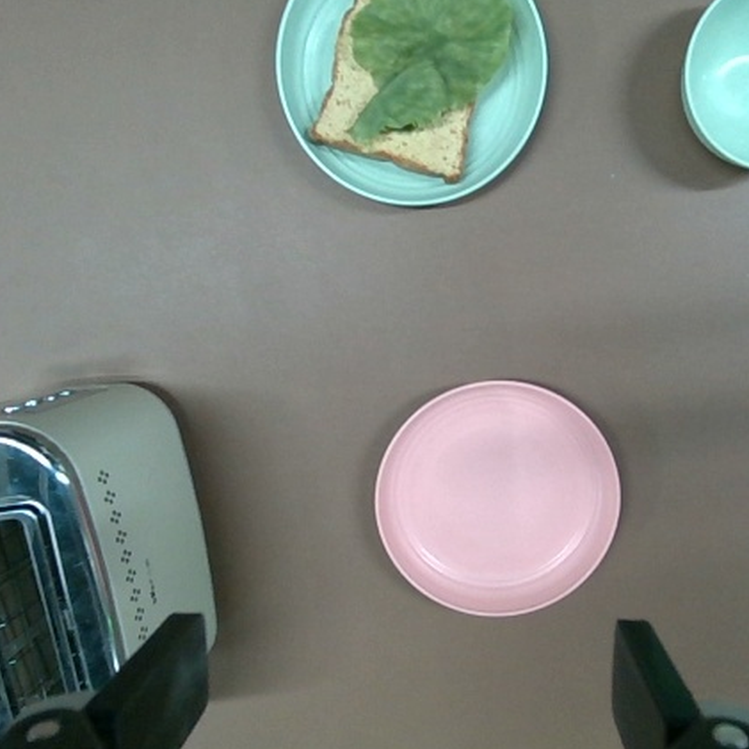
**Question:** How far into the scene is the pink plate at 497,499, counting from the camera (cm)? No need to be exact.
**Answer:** 58 centimeters

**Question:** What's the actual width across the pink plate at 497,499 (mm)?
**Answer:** 202 millimeters

